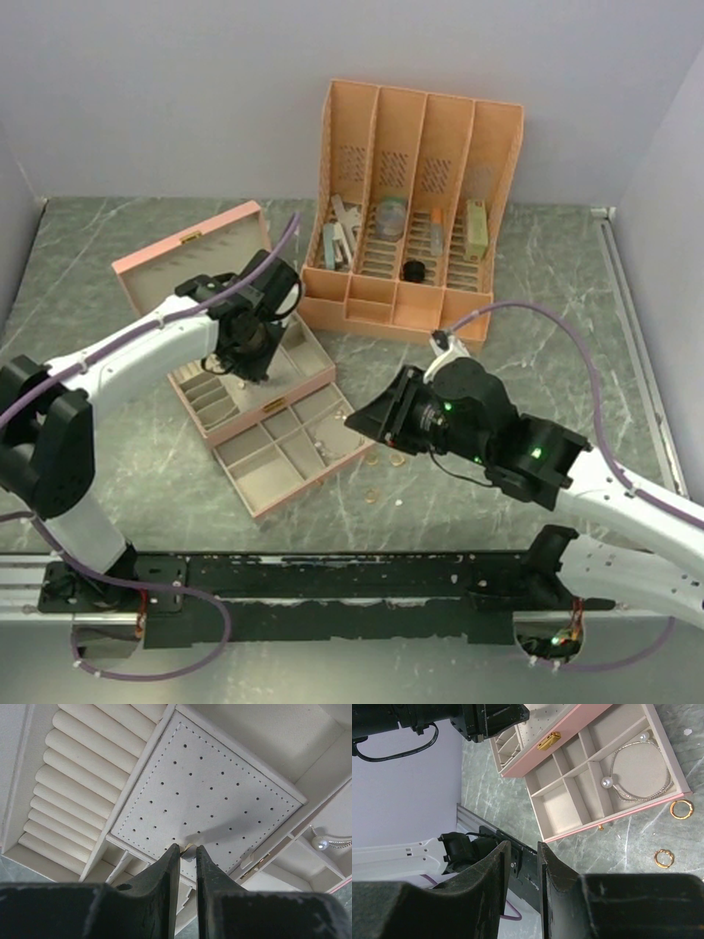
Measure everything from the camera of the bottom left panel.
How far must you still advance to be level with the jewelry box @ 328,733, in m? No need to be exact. 0.06 m
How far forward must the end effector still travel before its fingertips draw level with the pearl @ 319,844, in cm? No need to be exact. 4 cm
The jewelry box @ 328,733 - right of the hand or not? yes
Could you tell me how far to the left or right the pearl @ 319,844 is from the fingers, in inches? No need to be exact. right: 5 in
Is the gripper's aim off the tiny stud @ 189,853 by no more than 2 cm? yes
